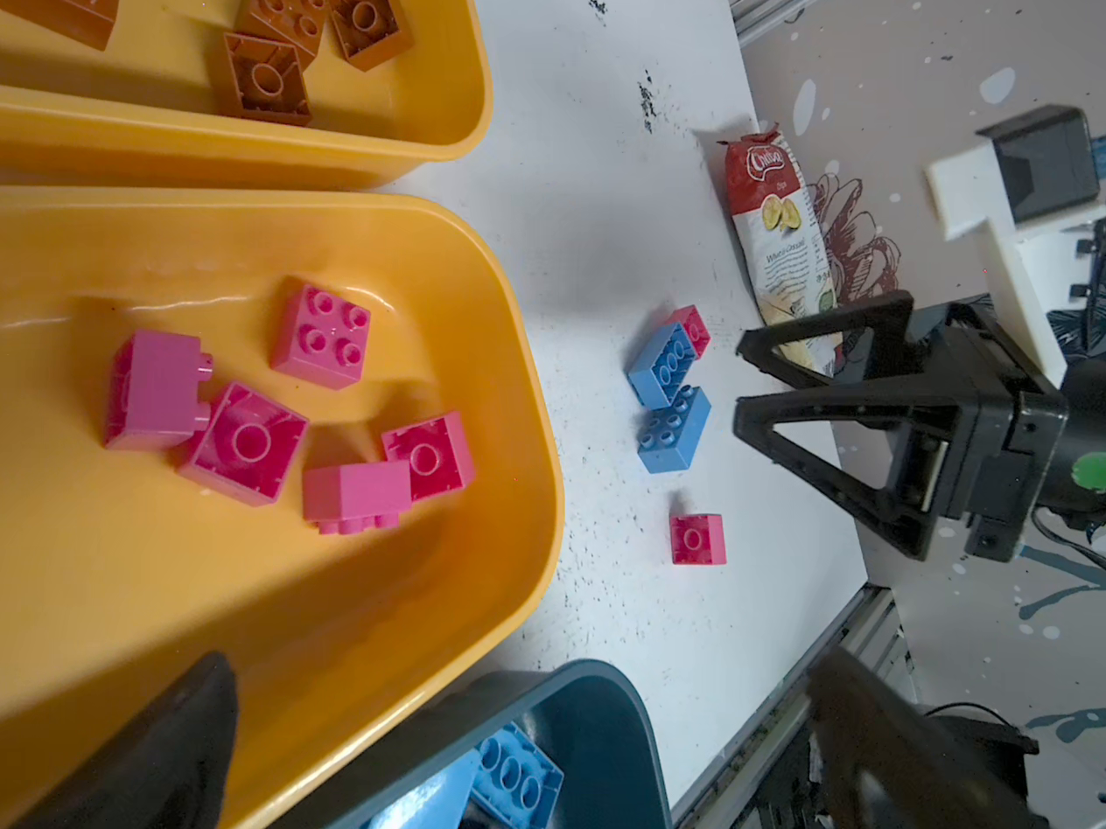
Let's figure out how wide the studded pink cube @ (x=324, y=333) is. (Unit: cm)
3.4
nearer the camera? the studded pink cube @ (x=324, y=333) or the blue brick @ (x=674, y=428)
studded pink cube
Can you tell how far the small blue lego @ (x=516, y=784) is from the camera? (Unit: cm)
26.9
